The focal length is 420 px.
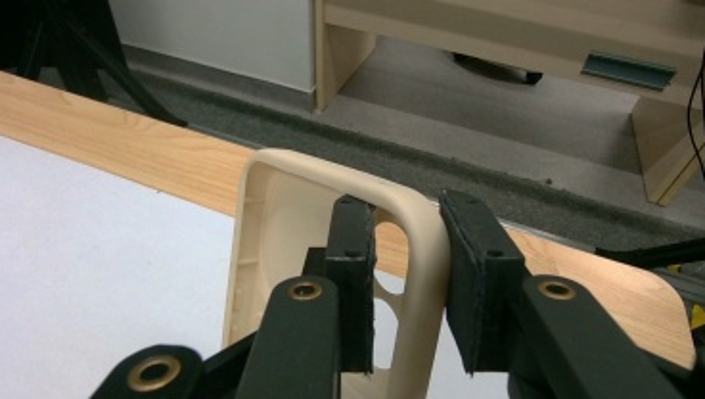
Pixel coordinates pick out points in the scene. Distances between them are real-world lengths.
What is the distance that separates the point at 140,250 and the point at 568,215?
125.4 cm

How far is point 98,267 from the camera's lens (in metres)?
0.274

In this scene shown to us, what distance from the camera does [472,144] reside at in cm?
147.1

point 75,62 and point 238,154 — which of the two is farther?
point 75,62

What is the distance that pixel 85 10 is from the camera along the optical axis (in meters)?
1.302

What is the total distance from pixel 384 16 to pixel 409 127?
0.422 m

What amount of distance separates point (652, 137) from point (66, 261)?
1.681m

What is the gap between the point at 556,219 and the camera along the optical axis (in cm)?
123.3

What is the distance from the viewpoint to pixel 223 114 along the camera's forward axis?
60.63 inches

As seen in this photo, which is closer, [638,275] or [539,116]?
[638,275]

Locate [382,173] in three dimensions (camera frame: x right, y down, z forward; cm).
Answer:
(9.8, -8.4, 135.1)

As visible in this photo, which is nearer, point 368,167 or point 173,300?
point 173,300

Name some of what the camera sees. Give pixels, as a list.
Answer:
- case (272, 248)

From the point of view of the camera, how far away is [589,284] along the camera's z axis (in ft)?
0.988

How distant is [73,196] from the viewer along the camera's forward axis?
318 millimetres

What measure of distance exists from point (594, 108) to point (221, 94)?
1.524m

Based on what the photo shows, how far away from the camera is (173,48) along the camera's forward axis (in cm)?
160.9

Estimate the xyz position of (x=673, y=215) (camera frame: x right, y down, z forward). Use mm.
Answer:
(1014, 51, 1265)
